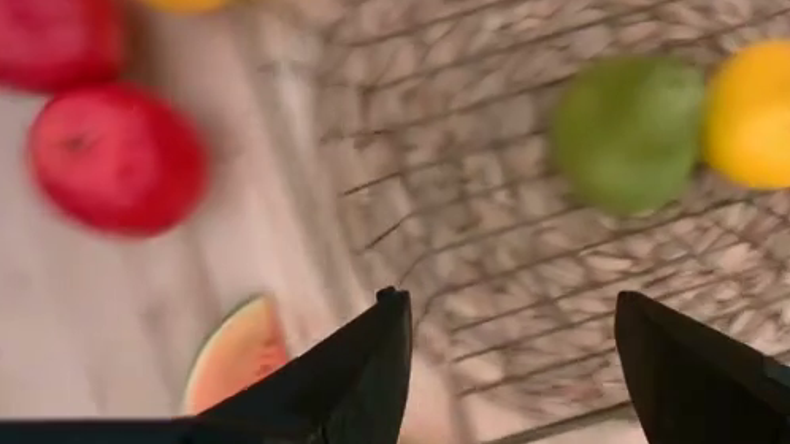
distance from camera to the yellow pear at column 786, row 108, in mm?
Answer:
Approximately 234 millimetres.
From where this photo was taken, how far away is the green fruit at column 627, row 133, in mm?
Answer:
Approximately 228 millimetres.
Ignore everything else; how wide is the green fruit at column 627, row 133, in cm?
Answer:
That'd be about 7.4 centimetres.
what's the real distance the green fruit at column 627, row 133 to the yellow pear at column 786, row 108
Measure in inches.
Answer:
Estimated: 3.0 inches.
